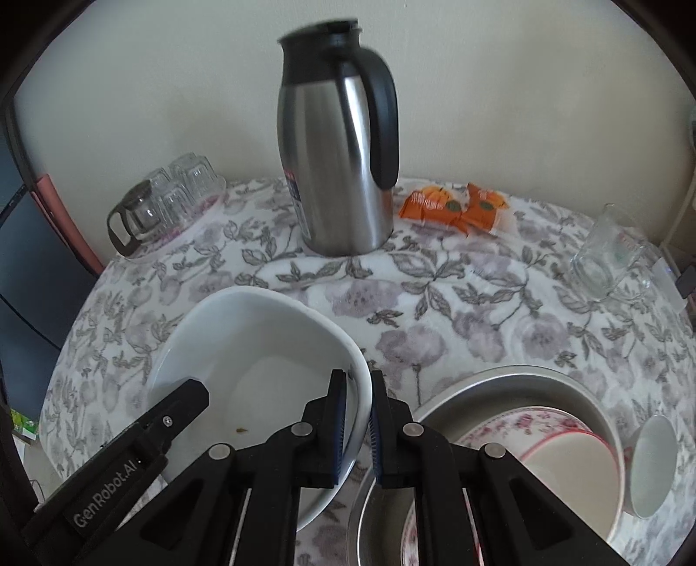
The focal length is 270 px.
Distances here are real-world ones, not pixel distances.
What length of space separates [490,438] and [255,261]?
335 mm

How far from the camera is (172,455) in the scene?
97 mm

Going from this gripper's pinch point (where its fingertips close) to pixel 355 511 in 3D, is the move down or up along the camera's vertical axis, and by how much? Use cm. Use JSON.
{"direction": "down", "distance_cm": 8.9}

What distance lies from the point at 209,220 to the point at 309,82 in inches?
13.33

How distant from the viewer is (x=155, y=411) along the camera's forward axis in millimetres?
92

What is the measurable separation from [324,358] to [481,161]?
453mm

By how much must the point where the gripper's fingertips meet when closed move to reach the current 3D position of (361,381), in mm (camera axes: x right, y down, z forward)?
(2, -7, -25)

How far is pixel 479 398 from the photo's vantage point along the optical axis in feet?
0.55

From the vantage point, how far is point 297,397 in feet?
0.52

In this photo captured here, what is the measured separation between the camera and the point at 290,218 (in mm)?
387

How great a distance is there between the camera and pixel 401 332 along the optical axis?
0.26 meters

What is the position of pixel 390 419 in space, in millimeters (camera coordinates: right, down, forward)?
(13, 38, 85)

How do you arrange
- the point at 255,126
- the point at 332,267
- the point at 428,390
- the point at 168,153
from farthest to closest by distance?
the point at 168,153
the point at 255,126
the point at 332,267
the point at 428,390

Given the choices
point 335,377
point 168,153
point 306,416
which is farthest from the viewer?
point 168,153

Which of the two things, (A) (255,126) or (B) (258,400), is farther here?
(A) (255,126)

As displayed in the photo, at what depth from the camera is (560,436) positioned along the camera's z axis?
0.15 meters

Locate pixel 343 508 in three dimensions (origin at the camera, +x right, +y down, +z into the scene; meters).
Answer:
(-0.007, 0.166, 0.175)

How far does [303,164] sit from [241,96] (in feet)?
1.03

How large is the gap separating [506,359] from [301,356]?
201 millimetres

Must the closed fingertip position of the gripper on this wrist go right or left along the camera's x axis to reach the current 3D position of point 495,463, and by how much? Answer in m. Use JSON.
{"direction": "right", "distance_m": 0.040}

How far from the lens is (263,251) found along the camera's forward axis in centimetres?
35.1

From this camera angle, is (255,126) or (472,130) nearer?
(472,130)

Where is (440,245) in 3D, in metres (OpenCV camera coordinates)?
(0.111, -0.078, 0.322)

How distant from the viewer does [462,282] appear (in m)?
0.28

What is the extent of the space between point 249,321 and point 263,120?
17.75 inches

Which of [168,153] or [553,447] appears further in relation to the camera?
[168,153]

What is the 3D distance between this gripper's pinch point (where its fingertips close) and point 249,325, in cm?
6.7
